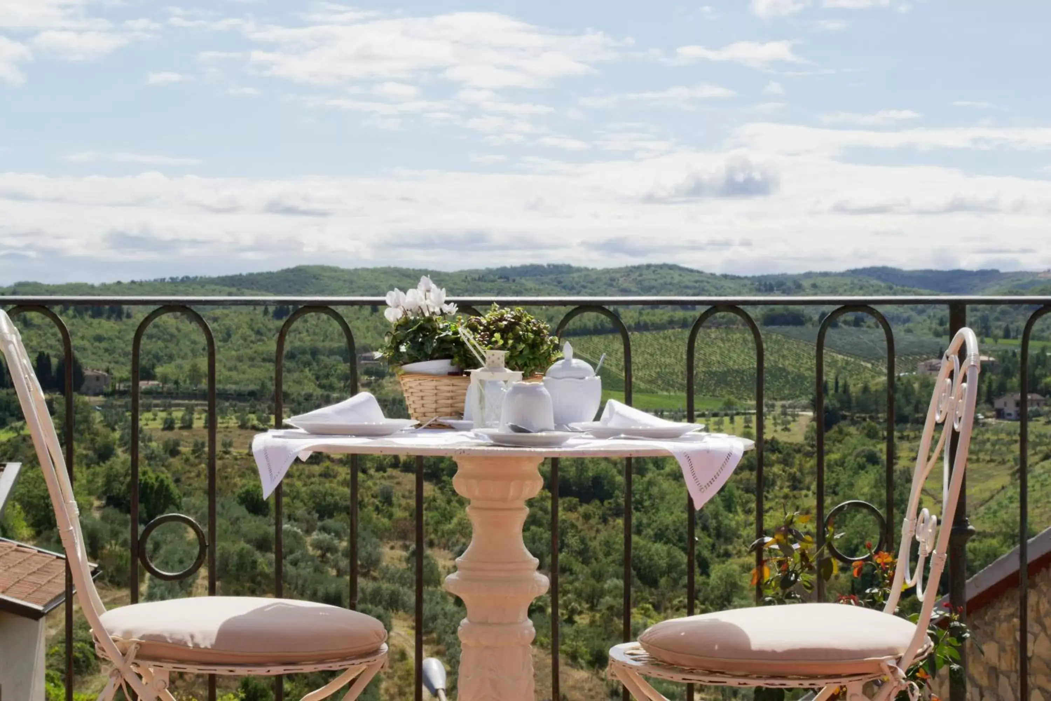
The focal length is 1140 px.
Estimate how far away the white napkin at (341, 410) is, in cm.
227.9
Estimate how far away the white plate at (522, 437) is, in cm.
204.7
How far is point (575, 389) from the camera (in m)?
2.414
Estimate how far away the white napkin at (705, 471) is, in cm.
202.3
